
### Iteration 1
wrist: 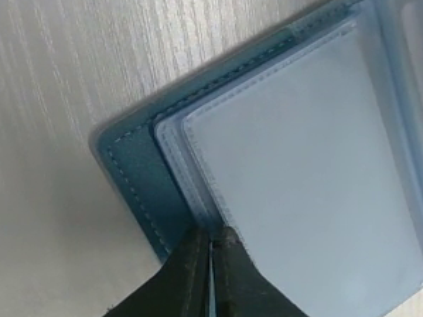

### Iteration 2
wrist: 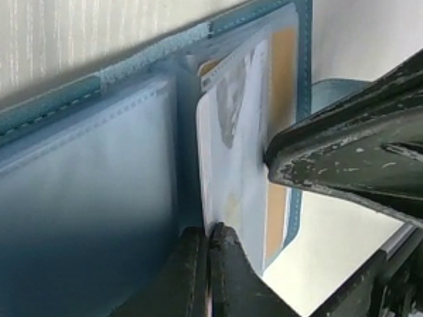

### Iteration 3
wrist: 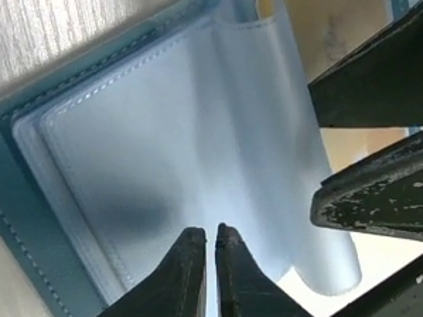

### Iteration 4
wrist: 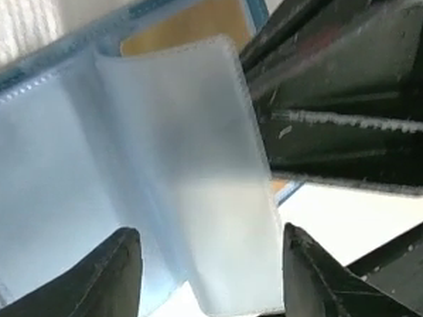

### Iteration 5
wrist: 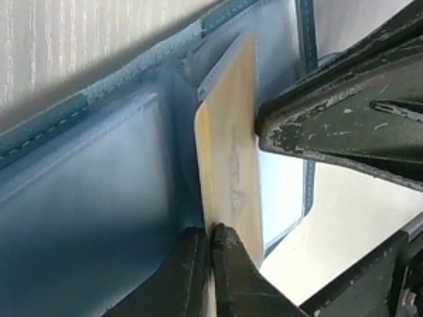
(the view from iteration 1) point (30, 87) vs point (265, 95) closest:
point (30, 87)
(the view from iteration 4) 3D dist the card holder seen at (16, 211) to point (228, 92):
3 inches
